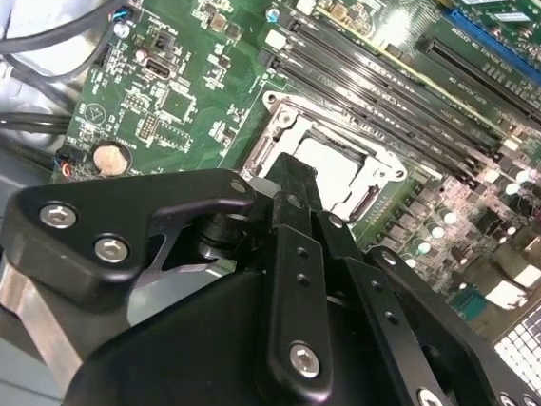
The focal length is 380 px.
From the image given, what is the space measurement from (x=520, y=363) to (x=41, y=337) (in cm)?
27.4

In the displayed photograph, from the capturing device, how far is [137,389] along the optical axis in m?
0.06

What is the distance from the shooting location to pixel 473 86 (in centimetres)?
21.5

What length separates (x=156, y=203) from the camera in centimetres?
9.0

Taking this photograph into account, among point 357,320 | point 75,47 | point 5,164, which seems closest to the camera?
point 357,320

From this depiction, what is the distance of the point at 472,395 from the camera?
0.09 meters

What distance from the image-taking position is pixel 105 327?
69 millimetres

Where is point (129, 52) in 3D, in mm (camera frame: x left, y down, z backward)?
(78, -83, -204)

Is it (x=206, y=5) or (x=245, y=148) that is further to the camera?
(x=245, y=148)

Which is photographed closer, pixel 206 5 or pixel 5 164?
pixel 206 5

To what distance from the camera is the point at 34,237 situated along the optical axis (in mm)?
67

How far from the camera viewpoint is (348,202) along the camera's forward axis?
0.793 feet

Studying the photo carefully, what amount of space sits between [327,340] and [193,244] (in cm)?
5.3

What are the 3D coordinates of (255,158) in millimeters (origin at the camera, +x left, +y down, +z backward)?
(9, -27, -227)

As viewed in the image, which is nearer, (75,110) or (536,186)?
(75,110)

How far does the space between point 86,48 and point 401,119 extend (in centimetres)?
19.0

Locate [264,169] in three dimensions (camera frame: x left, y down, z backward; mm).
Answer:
(4, -20, -230)

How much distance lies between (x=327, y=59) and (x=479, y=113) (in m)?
0.10

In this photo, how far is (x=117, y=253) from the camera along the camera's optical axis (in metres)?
0.07

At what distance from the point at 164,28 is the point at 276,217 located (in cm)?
14.4

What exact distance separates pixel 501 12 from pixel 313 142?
0.11 metres

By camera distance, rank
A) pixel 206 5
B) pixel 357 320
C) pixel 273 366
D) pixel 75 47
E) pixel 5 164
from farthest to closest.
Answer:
pixel 5 164
pixel 75 47
pixel 206 5
pixel 357 320
pixel 273 366

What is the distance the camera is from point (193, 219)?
0.11 meters
